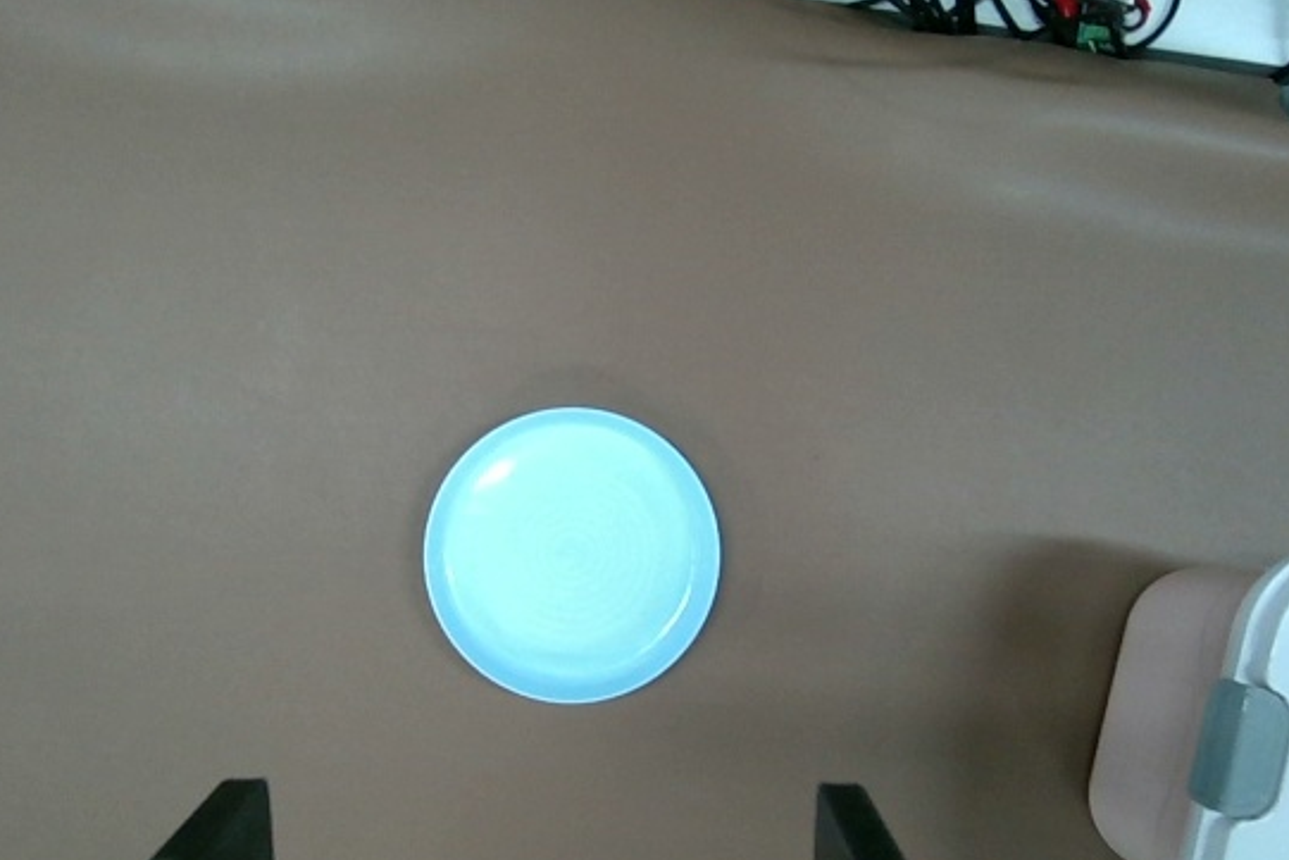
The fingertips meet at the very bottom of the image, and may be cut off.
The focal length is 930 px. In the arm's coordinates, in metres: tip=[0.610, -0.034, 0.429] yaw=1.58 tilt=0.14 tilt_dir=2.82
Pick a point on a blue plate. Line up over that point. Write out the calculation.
Blue plate: at (575, 534)
Going straight down, the gripper lands at: (556, 615)
Offset right in the picture ~ 0.013 m
Offset up in the picture ~ 0.052 m
Picture right, in the arm's axes = (cos(yaw), sin(yaw)) = (cos(1.58), sin(1.58)) = (-0.009, 1.000)
Picture up, in the arm's axes = (-sin(yaw), cos(yaw)) = (-1.000, -0.009)
Move = offset right * picture right + offset up * picture up = 0.013 * (-0.009, 1.000) + 0.052 * (-1.000, -0.009) = (-0.052, 0.013) m
New position = tip + move = (0.610, -0.034) + (-0.052, 0.013) = (0.558, -0.021) m
Distance to move = sqrt((-0.052)**2 + 0.013**2) = 0.054 m
Lined up already (within 0.02 m)? 0.054 >= 0.02, so no
